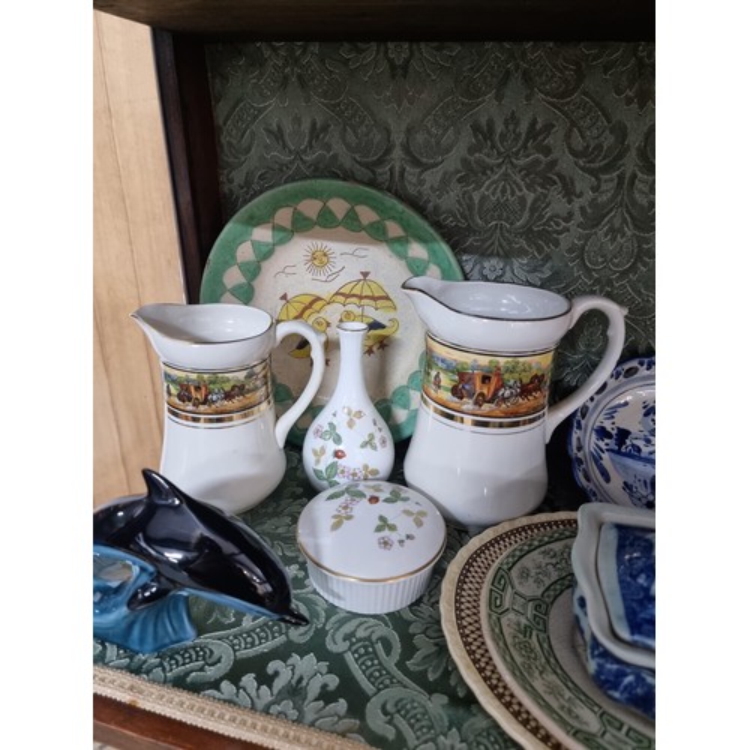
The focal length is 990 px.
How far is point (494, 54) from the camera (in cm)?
75.8
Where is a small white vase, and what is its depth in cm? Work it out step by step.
Pixel: (348, 425)
Edge pixels: (344, 483), (354, 321)
Size in pixels = √((354 - 344)² + (483 - 321)²) = 162 px
Actual size ≈ 12.7 cm
Distance from the camera = focal length · actual size / size in pixels = 990 · 12.7 / 162 = 77.6 cm
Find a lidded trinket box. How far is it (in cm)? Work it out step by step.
Pixel: (371, 545)
Edge pixels: (297, 542), (443, 548)
Size in pixels = √((443 - 297)² + (548 - 542)²) = 146 px
Actual size ≈ 9.8 cm
Distance from the camera = focal length · actual size / size in pixels = 990 · 9.8 / 146 = 66.5 cm
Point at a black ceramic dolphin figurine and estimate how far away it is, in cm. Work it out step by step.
Pixel: (192, 552)
Edge pixels: (96, 510), (306, 620)
Size in pixels = √((306 - 96)² + (620 - 510)²) = 237 px
Actual size ≈ 14.6 cm
Distance from the camera = focal length · actual size / size in pixels = 990 · 14.6 / 237 = 61.0 cm
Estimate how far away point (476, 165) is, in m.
0.795
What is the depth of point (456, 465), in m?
0.730
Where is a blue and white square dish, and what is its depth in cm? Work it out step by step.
Pixel: (617, 600)
Edge pixels: (608, 504), (629, 705)
Size in pixels = √((629 - 608)² + (705 - 504)²) = 202 px
Actual size ≈ 11.7 cm
Distance from the camera = focal length · actual size / size in pixels = 990 · 11.7 / 202 = 57.3 cm
